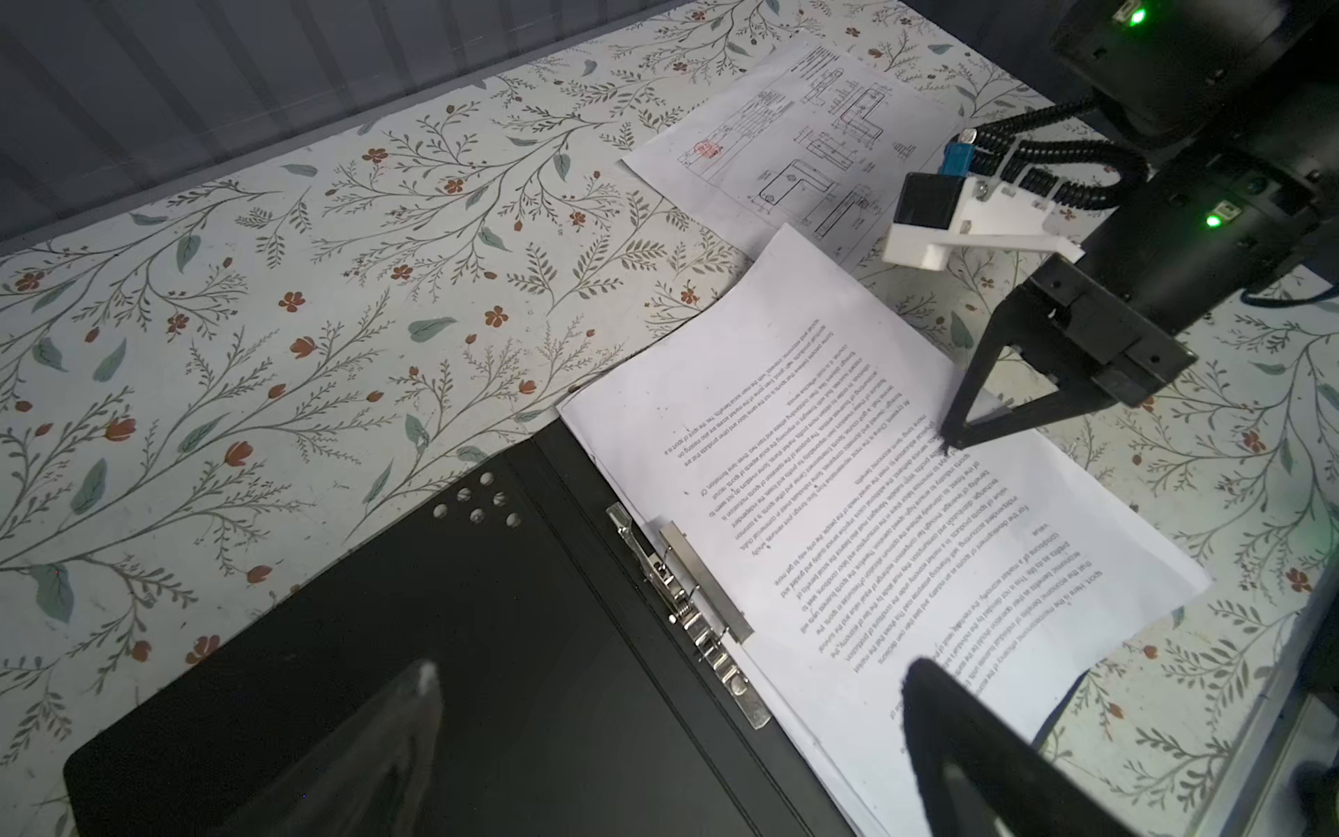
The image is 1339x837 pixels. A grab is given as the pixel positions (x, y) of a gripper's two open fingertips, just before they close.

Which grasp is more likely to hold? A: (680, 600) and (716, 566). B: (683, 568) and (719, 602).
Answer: A

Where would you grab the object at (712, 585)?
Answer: [[678, 604], [722, 565]]

